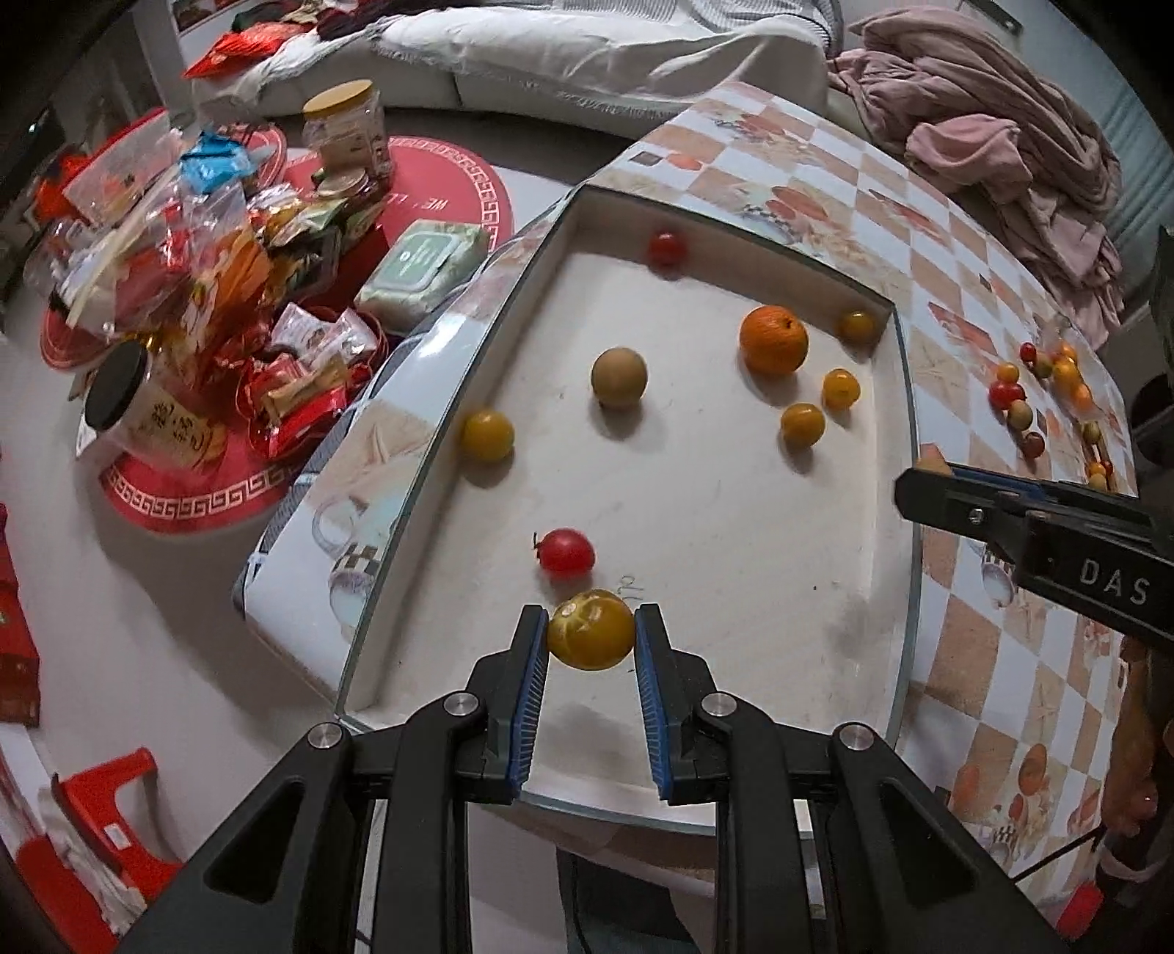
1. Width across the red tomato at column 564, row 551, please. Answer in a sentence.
The true width of the red tomato at column 564, row 551 is 2.0 centimeters.
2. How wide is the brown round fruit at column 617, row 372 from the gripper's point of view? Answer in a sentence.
Measured across, the brown round fruit at column 617, row 372 comes to 2.4 centimeters.
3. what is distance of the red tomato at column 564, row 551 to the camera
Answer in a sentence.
The distance from the camera to the red tomato at column 564, row 551 is 16.4 centimeters.
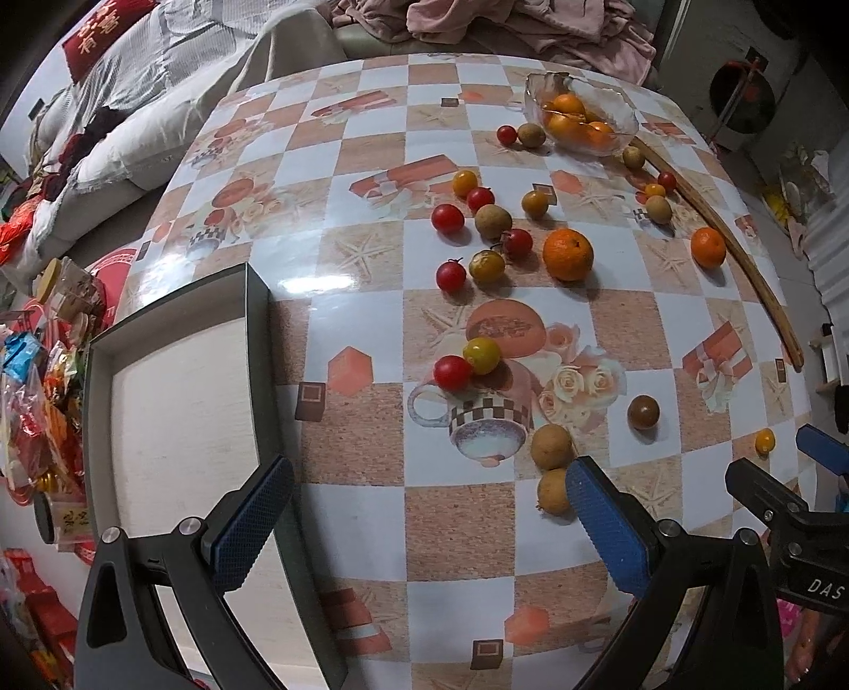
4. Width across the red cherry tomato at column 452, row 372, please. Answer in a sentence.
The true width of the red cherry tomato at column 452, row 372 is 2.1 centimeters.
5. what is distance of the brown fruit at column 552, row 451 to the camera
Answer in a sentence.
The distance from the camera to the brown fruit at column 552, row 451 is 16.5 centimeters.
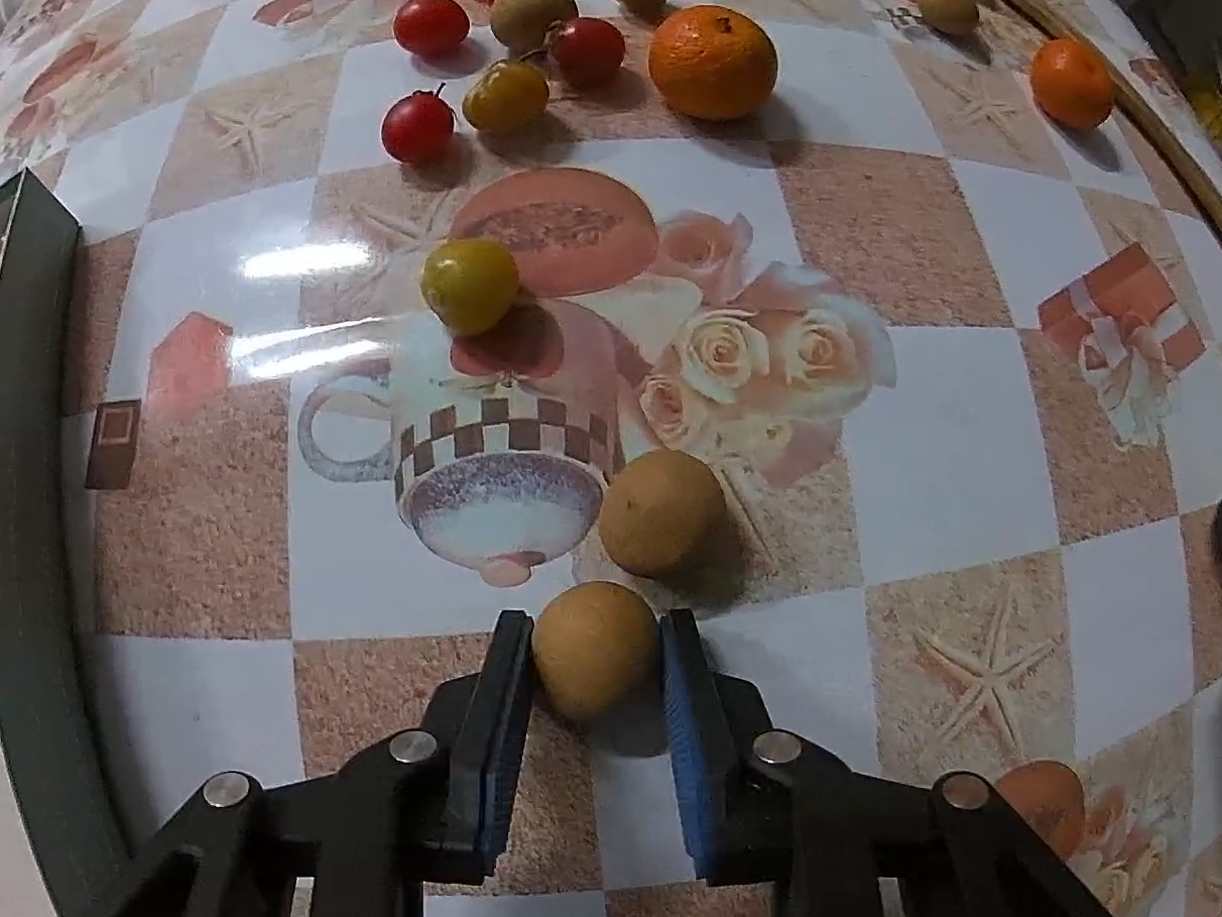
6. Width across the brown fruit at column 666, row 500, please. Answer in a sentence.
The true width of the brown fruit at column 666, row 500 is 2.6 centimeters.
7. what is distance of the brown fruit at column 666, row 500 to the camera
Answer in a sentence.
The distance from the camera to the brown fruit at column 666, row 500 is 11.4 centimeters.
